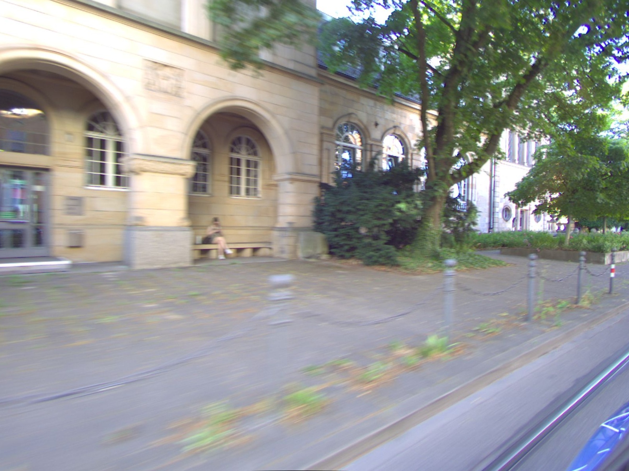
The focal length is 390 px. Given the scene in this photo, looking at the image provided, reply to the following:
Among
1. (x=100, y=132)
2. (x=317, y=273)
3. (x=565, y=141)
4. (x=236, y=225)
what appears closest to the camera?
(x=317, y=273)

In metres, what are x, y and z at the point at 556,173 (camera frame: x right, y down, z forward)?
(13.01, -3.23, 21.51)

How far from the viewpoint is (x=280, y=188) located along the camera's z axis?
13216mm

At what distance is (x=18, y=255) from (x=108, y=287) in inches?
193

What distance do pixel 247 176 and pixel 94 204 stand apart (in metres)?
5.36

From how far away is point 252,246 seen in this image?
14.4 metres

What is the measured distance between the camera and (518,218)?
2842cm

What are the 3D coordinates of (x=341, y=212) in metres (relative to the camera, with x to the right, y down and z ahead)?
(0.79, -0.66, 11.61)

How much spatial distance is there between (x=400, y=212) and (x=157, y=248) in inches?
264

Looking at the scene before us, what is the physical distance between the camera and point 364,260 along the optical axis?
11643 millimetres

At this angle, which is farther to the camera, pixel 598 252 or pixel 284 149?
pixel 598 252

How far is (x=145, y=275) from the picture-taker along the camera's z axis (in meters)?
8.55

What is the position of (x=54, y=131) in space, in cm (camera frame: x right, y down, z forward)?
(-694, -267, 1015)

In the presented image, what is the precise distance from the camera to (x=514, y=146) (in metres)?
31.9

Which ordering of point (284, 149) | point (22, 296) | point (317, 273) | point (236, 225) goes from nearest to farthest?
point (22, 296)
point (317, 273)
point (284, 149)
point (236, 225)

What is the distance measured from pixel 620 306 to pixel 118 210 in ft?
40.5

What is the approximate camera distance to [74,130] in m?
10.5

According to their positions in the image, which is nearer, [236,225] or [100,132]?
[100,132]

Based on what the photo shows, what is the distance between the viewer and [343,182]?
1402 cm

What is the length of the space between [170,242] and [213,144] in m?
4.50

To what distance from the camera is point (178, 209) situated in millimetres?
10352

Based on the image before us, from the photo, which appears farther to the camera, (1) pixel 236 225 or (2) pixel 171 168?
(1) pixel 236 225

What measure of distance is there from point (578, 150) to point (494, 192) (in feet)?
42.4
